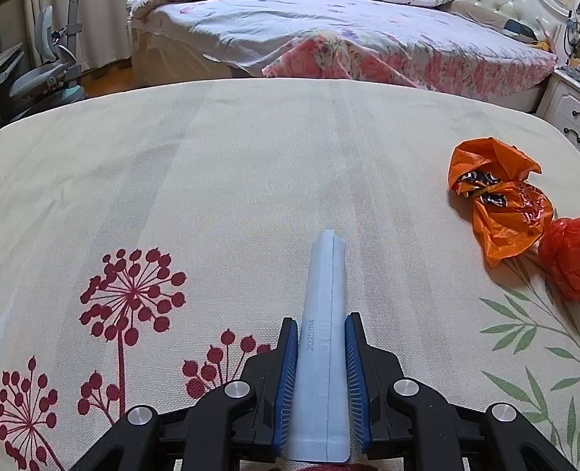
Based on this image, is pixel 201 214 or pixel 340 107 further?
pixel 340 107

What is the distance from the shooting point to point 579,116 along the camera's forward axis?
1.090 metres

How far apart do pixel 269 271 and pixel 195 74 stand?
32.72 inches

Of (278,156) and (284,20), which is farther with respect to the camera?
(284,20)

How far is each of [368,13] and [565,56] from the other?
1567mm

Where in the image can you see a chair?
[49,75]

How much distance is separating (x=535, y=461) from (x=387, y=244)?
0.423 feet

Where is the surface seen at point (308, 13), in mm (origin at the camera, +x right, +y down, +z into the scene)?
(31, -523, 627)

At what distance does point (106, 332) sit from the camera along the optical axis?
123mm

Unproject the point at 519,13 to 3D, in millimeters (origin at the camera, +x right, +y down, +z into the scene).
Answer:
(1405, -1462, 1279)

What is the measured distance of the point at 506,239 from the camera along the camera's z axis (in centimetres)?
14.7

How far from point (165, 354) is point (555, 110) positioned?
1977 millimetres

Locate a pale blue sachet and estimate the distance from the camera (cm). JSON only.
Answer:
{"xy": [324, 316], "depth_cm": 11.8}

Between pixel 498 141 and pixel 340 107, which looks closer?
pixel 498 141

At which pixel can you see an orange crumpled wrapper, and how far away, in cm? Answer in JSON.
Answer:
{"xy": [500, 200], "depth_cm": 15.4}

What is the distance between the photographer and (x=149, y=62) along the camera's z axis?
148.8cm

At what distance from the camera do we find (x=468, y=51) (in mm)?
697

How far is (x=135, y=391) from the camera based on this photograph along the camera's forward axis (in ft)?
0.350

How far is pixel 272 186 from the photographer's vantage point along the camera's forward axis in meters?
0.188

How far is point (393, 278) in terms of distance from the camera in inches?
5.78
